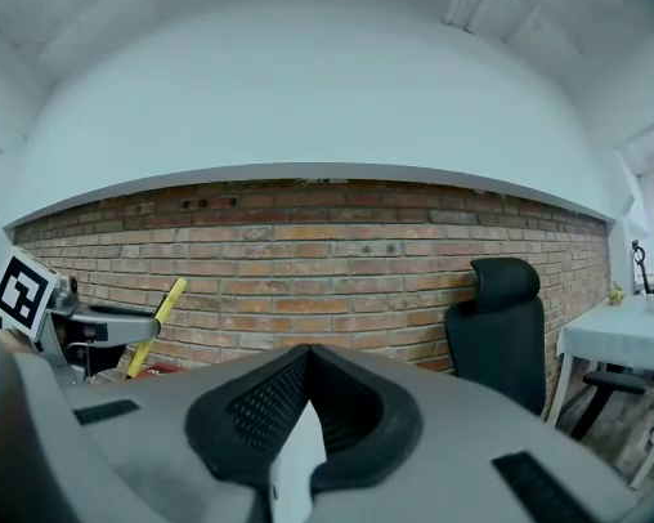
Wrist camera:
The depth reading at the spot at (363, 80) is 52cm.
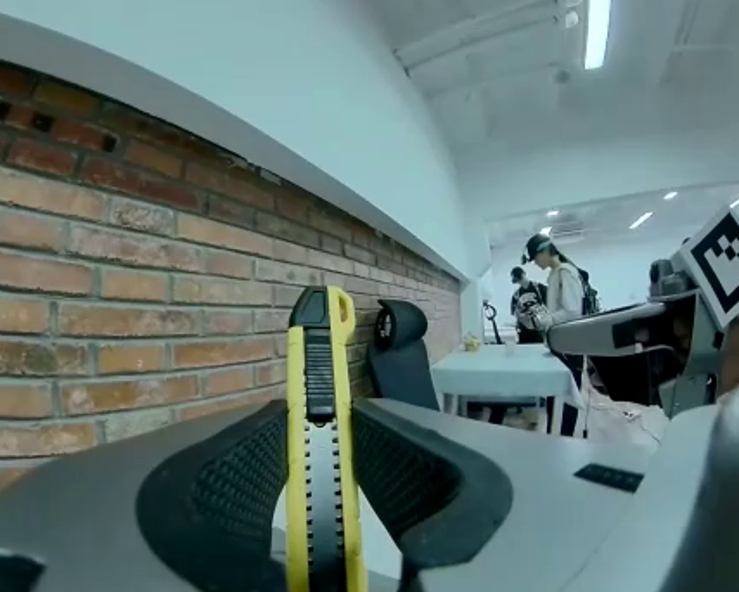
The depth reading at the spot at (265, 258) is 54cm.
